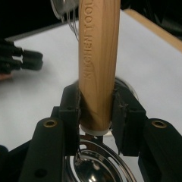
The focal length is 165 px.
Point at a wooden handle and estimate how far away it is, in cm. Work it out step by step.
Position in the image: (98, 64)
Edge pixels: (79, 65), (116, 65)
Size in the image = 116 − 79 = 37 px
Actual size ≈ 2.0 cm
Distance = focal length × actual size / size in the image = 165 × 2.0 / 37 = 8.9 cm
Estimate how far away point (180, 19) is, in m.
1.375
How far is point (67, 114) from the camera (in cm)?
7.6
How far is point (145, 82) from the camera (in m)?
0.356
